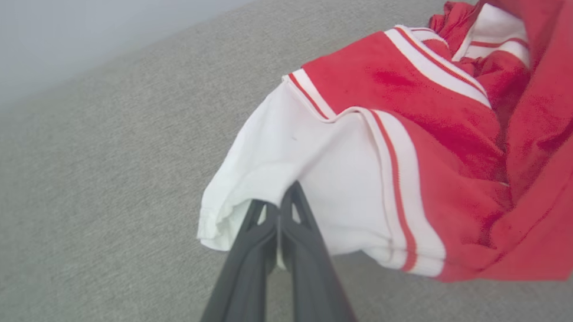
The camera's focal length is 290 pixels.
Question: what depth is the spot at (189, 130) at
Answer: 23.9 cm

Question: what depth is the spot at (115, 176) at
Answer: 22.4 cm

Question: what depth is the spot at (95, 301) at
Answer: 18.0 cm

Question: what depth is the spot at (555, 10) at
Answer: 17.7 cm

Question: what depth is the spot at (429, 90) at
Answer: 18.1 cm

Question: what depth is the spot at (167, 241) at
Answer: 19.4 cm

